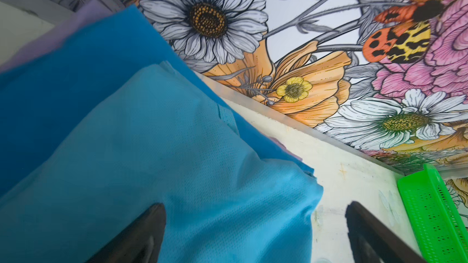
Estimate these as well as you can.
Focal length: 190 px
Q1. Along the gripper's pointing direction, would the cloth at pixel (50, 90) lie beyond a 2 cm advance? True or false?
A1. true

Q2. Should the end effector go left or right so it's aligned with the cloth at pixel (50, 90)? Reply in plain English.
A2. I'd say left.

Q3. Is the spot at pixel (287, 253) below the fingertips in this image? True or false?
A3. True.

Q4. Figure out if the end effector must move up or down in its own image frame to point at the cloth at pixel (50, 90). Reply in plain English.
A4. Up from the camera's view.

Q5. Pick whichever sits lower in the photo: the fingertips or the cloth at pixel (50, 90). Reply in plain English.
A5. In the photo, the fingertips appear lower than the cloth at pixel (50, 90).

